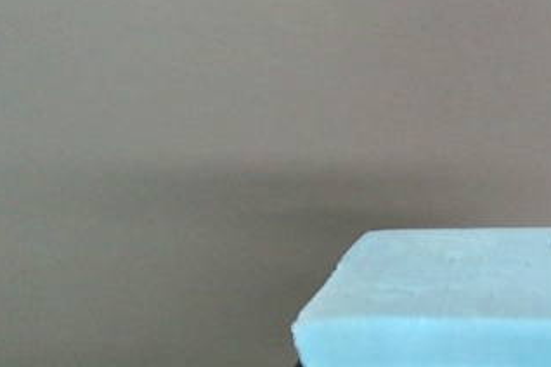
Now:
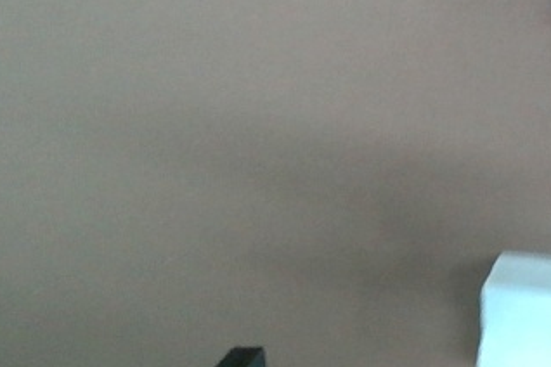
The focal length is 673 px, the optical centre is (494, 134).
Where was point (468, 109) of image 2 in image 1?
[330, 37]
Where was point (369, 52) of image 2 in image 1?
out of view
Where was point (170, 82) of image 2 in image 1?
out of view
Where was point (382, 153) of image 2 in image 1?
[248, 106]
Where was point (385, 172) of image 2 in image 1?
[256, 126]
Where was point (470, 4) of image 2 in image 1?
out of view
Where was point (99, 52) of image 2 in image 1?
out of view
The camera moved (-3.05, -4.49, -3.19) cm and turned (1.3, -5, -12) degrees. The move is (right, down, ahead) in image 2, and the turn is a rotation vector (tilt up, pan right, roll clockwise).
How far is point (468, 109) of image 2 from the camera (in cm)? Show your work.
Match in image 1: (330, 37)
Lens distortion: small
Corrected for the turn = (330, 37) rotated by (-1.3, 5, 12) degrees = (413, 29)
Disparity in y = 29 - 109 = -80 px
Pixels from centre = 29 - 134 = -105 px
Depth = (focal length * move down - pixels from centre * move ahead) / disparity = (673 * (-4.49) - (-105) * (-3.19)) / (-80) = (-3021.77 - 334.95) / (-80) = -3356.72 / (-80) = 42.0 cm
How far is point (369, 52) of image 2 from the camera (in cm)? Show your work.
Match in image 1: out of view, so can't triangulate
Depth: about 42.2 cm
